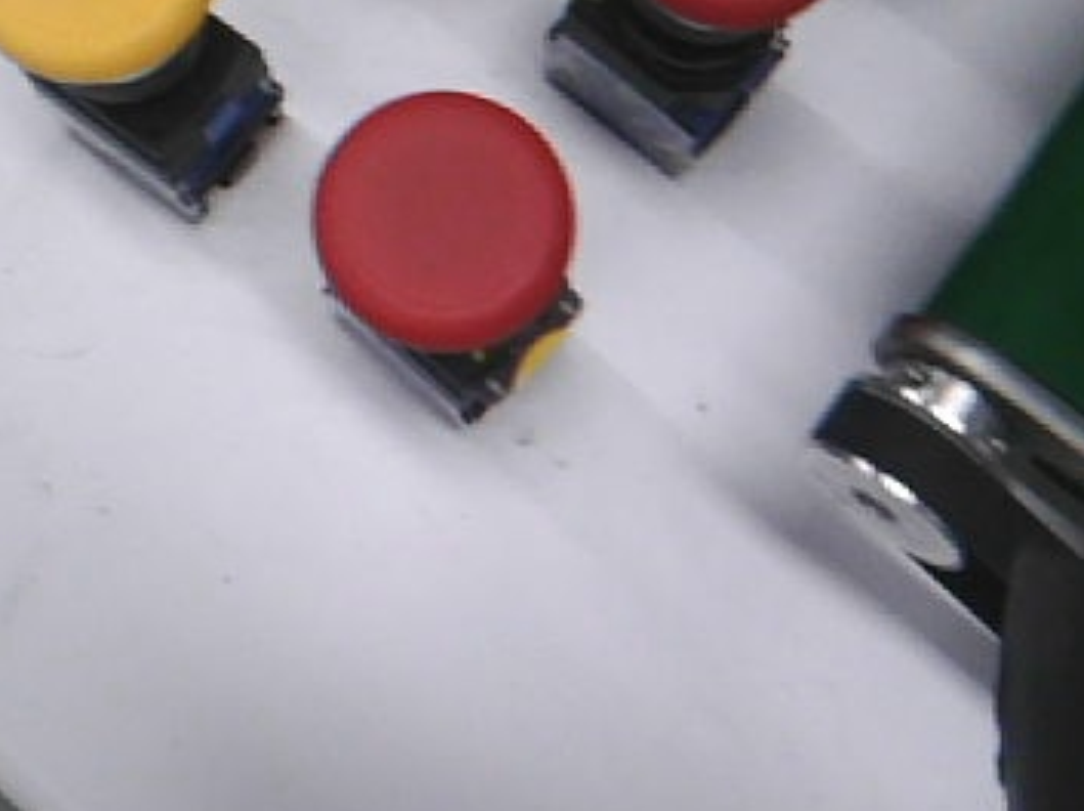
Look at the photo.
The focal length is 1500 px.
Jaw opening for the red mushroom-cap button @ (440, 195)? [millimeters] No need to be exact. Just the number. 37
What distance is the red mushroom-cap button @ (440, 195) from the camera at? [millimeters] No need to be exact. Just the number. 217
